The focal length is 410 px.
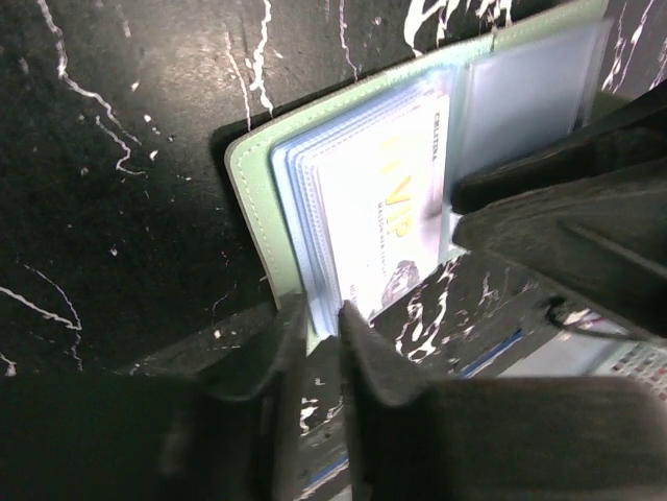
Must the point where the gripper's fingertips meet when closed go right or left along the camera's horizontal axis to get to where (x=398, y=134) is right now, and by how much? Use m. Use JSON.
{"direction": "right", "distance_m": 0.025}

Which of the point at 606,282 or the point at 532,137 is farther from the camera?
the point at 532,137

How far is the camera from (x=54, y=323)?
11.2 centimetres

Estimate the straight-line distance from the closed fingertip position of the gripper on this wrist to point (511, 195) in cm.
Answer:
8.8

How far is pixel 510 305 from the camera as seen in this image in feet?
1.019

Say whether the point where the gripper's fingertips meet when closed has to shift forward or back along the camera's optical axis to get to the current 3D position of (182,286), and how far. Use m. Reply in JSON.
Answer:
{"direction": "back", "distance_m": 0.020}

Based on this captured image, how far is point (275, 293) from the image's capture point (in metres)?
0.148

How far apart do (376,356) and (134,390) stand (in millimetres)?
63

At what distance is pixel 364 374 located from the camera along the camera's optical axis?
7.9cm

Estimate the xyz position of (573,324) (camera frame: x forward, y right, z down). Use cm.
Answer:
(42.9, 26.2, 7.5)

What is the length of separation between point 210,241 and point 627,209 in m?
0.134

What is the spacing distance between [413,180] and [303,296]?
57 millimetres

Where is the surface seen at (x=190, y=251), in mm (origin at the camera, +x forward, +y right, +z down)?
(124, -41, -1)

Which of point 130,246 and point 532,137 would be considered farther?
point 532,137

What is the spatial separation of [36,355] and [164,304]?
0.119ft

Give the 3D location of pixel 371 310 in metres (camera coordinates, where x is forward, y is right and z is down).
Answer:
(0.175, 0.019, 0.024)

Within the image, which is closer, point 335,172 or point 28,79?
point 28,79

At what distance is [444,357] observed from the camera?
29.4cm

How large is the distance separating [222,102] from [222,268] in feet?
0.176

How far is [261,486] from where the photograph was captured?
75mm

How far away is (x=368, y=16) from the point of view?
0.114 meters

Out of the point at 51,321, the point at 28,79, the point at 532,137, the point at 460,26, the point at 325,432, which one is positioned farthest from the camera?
the point at 325,432

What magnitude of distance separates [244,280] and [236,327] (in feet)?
0.072

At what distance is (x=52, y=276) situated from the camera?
0.342 feet

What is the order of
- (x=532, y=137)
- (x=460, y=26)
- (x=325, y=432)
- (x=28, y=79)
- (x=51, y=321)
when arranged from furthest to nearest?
1. (x=325, y=432)
2. (x=532, y=137)
3. (x=460, y=26)
4. (x=51, y=321)
5. (x=28, y=79)

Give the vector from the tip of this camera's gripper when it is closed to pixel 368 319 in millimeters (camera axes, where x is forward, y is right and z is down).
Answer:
(30, 20, 10)

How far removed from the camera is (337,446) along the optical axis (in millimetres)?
275
